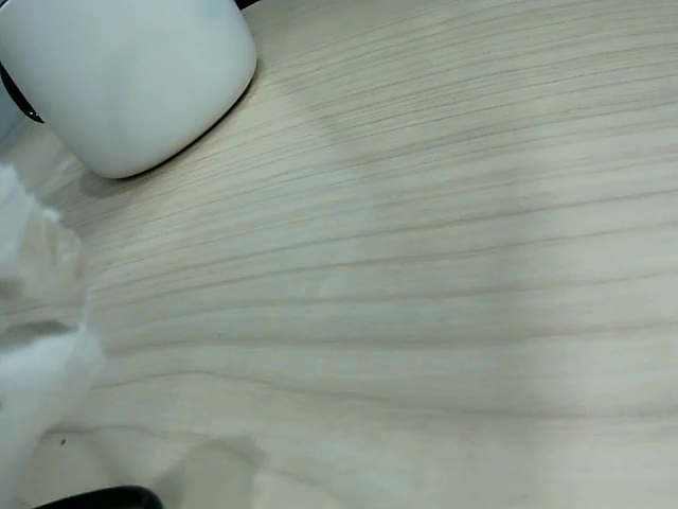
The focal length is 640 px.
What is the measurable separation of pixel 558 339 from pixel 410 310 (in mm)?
27

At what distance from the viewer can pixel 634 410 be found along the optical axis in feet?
0.232

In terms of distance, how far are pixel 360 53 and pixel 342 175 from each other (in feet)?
0.206

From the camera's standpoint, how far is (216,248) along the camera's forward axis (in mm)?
145

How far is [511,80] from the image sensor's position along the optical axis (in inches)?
5.28

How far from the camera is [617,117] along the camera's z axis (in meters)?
0.109

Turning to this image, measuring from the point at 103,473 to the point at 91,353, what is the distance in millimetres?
41

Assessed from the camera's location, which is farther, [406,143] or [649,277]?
[406,143]

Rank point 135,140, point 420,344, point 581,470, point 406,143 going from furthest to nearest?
1. point 135,140
2. point 406,143
3. point 420,344
4. point 581,470

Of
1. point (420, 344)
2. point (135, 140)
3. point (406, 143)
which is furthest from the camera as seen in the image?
point (135, 140)

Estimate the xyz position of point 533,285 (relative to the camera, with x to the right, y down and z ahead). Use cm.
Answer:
(2.5, 0.2, 9.2)

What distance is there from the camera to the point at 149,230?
171mm

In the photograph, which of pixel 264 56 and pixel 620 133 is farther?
pixel 264 56

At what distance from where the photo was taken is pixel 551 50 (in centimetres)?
13.6

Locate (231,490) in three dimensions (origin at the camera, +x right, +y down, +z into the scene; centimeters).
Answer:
(-2.2, 3.5, 9.2)

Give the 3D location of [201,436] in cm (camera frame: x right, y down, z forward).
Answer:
(-2.9, 2.9, 10.4)

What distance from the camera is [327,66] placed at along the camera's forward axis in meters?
0.187

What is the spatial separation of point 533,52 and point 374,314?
79 millimetres

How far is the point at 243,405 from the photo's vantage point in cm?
10.5

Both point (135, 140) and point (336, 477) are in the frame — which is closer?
point (336, 477)

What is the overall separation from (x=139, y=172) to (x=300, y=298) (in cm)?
11.3

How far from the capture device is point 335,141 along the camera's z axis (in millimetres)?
151
